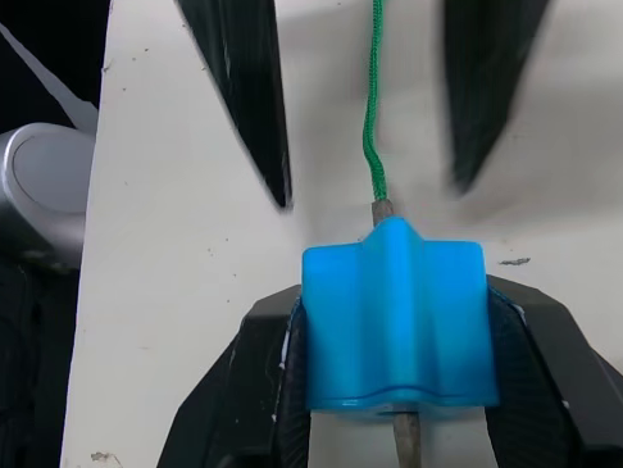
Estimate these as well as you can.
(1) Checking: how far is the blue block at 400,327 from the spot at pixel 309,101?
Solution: 7.4 centimeters
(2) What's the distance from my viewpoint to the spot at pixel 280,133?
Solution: The spot at pixel 280,133 sits about 9.6 centimeters away.
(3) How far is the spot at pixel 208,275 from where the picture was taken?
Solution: Depth: 11.5 centimeters.
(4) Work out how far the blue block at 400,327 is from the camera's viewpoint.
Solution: Maybe 7.3 centimeters.
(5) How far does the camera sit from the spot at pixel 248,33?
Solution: I'd estimate 8.3 centimeters.
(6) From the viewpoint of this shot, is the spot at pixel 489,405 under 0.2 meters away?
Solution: yes
